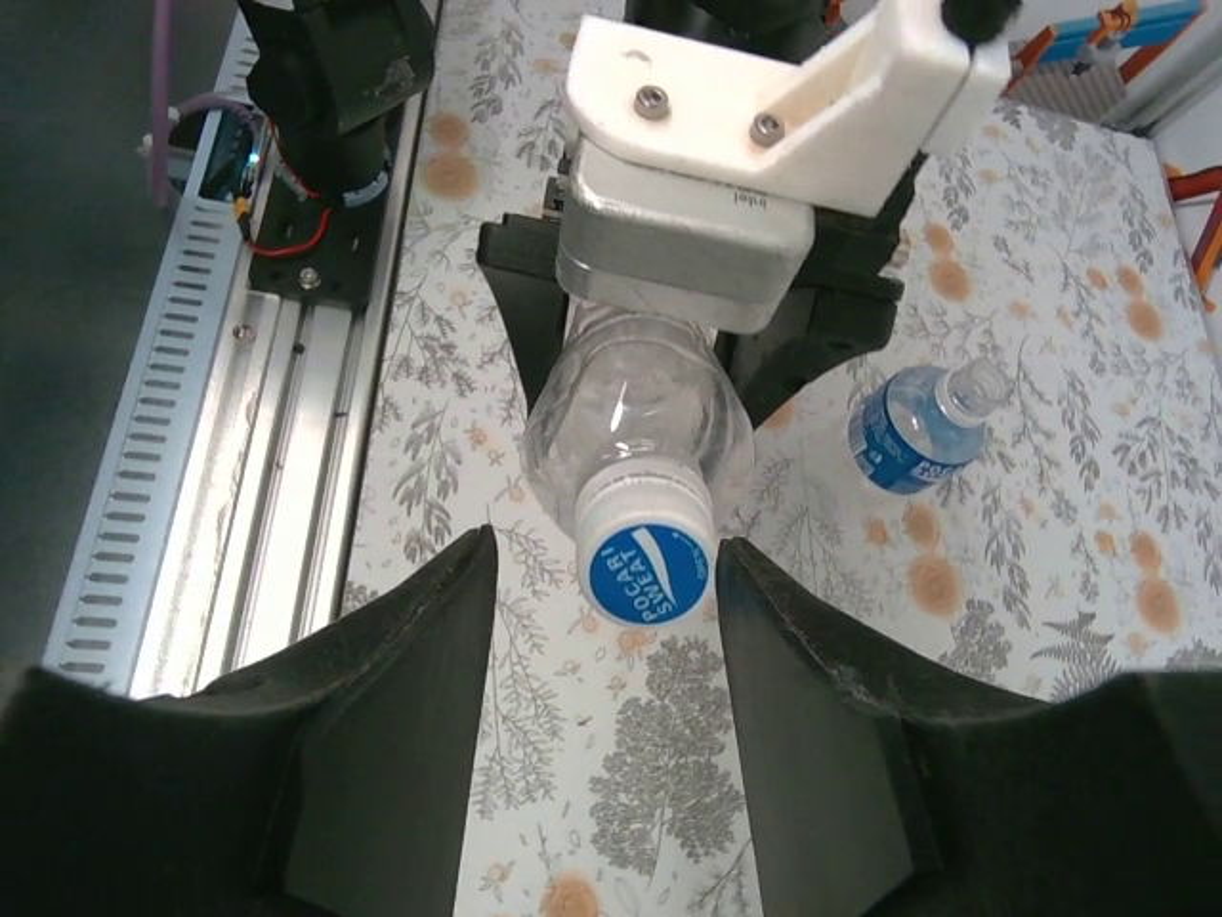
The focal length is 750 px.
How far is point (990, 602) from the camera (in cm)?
51.8
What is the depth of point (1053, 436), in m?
0.587
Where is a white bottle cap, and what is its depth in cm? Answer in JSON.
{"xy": [646, 533], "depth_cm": 15.0}
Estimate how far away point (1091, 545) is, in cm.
56.0
